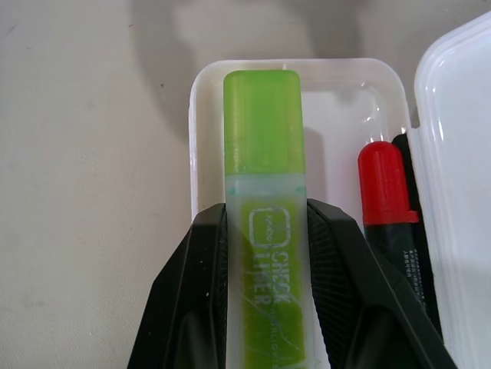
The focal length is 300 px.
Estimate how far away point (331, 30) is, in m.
0.15
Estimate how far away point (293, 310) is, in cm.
8.4
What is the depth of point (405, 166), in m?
0.12
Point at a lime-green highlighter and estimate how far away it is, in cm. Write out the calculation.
Pixel: (270, 326)
Edges: (227, 220), (306, 219)
Size in pixels = √((306 − 227)² + (220 − 219)²) = 79 px
Actual size ≈ 2.3 cm
Depth = focal length × actual size / size in pixels = 300 × 2.3 / 79 = 8.7 cm
